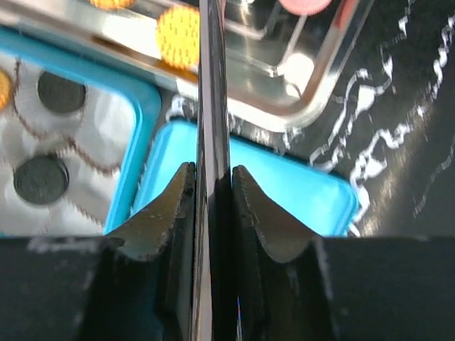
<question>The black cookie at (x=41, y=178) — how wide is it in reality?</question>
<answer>4.6cm.</answer>
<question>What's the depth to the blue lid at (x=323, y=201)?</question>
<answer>33.4cm.</answer>
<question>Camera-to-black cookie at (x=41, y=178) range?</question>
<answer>32.7cm.</answer>
